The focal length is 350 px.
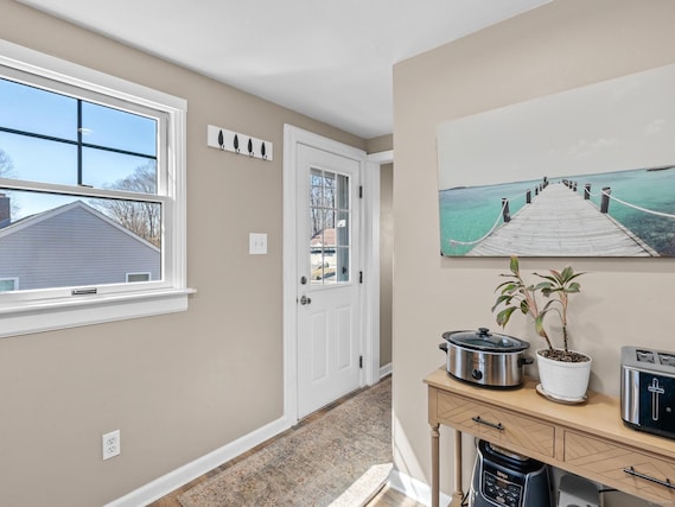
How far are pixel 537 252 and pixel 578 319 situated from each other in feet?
1.00

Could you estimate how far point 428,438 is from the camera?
1.83m

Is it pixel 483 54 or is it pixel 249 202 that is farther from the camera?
pixel 249 202

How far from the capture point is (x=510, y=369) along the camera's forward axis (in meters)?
1.38

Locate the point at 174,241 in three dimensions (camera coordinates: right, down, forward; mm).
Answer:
(-907, -66, 1951)

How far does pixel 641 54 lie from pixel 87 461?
2.84 meters

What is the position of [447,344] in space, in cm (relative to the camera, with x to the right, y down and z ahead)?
(47, 39, 151)

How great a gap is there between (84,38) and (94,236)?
35.9 inches

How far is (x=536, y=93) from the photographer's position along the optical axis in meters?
1.52

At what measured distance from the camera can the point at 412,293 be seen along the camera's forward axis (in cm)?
189

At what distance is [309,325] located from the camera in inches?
109

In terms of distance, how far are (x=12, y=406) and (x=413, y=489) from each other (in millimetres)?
1905

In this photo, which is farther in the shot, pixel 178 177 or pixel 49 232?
pixel 178 177

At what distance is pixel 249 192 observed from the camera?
2315 millimetres

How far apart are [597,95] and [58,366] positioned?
248cm

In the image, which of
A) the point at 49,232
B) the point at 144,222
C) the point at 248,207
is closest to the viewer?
the point at 49,232

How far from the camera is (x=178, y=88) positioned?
195cm

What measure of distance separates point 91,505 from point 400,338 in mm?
1682

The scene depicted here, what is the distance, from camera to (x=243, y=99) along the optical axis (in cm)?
228

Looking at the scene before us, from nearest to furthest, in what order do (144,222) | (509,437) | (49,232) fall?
(509,437) < (49,232) < (144,222)

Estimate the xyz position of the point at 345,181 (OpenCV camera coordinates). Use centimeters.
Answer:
(7, -64, 311)

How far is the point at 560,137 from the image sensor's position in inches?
56.4
